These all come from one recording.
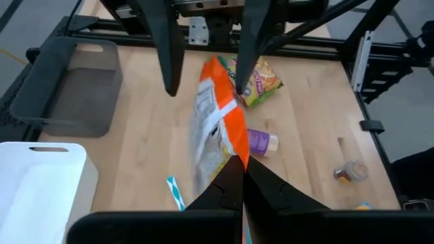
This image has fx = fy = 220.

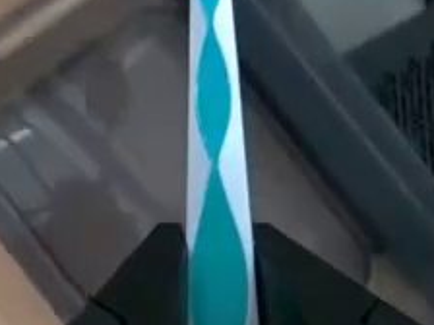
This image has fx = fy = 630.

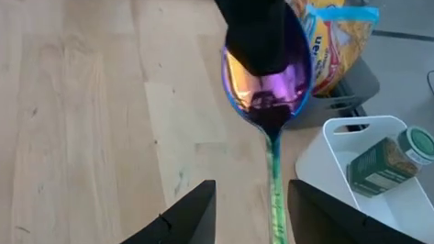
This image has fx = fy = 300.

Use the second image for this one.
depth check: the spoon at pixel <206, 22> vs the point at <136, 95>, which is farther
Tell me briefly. The more distant is the point at <136, 95>.
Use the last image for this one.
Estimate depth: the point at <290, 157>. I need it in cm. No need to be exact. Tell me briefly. Approximately 40 cm.
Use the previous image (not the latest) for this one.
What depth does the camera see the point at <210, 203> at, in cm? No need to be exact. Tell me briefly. 10 cm or so.
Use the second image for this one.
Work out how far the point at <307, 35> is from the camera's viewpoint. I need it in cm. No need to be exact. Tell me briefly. It's 23 cm away.
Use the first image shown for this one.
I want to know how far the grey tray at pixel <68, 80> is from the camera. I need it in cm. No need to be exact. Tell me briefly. It's 49 cm away.
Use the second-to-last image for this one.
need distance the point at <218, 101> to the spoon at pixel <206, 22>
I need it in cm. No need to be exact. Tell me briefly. Estimated: 2 cm.
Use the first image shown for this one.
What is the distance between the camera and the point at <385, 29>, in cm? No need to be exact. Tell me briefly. Roughly 223 cm from the viewpoint.
